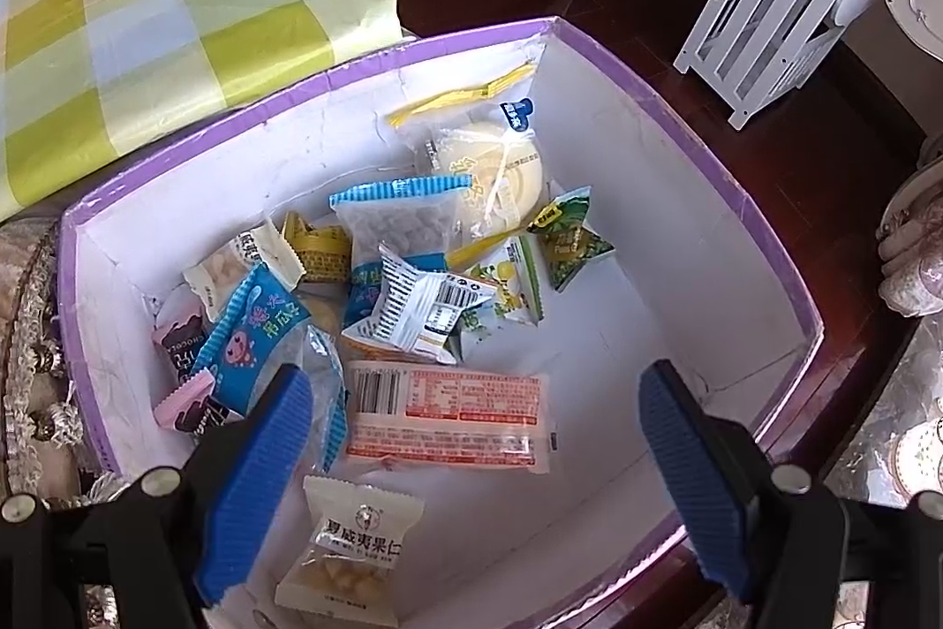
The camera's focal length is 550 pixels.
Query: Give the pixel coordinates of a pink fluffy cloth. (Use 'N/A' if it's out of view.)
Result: N/A
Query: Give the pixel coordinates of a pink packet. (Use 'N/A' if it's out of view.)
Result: [182, 404]
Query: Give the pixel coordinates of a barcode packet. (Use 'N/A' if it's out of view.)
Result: [423, 306]
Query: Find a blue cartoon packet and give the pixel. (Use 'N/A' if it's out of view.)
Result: [251, 337]
